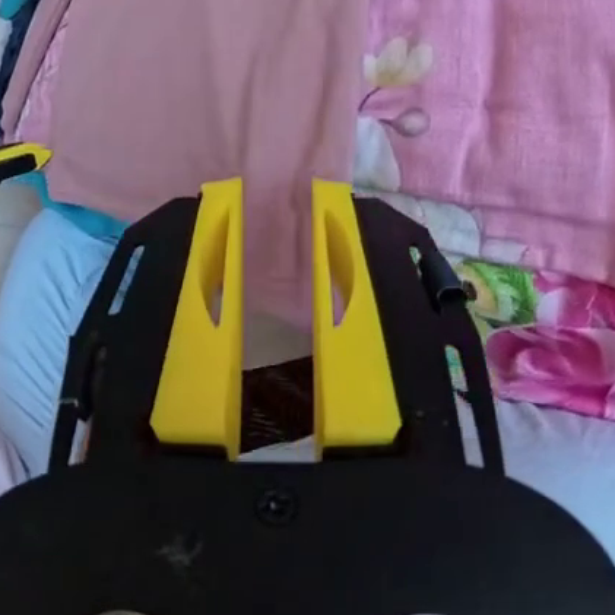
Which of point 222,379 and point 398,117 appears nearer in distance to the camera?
point 222,379

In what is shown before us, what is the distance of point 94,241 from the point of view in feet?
1.933

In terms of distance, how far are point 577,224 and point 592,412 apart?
0.347ft

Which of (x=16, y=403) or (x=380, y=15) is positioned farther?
(x=16, y=403)

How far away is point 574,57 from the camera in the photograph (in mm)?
135

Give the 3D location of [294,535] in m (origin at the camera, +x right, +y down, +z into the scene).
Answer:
(-0.001, 0.030, 0.051)

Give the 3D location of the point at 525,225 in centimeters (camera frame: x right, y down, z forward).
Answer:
(10.5, -3.4, 18.0)

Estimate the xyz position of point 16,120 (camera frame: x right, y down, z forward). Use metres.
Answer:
(-0.626, -0.357, 0.669)

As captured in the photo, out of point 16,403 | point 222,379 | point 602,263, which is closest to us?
point 222,379

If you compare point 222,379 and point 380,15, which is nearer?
point 222,379

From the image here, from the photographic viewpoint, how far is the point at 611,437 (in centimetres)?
18.8

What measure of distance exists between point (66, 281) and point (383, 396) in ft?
1.982

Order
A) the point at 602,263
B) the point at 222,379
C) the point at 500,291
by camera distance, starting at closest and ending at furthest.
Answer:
1. the point at 222,379
2. the point at 602,263
3. the point at 500,291

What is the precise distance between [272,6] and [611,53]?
22.4cm

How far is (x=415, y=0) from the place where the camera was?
174mm

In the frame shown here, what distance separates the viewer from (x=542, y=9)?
137 mm

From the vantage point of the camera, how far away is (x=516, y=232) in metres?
0.185

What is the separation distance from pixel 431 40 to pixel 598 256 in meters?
0.136

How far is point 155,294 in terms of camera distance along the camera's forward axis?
0.272ft

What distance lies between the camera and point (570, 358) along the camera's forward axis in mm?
191

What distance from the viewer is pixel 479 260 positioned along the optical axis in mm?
204

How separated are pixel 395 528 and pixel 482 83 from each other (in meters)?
0.191

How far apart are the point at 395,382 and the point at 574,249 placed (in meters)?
0.150
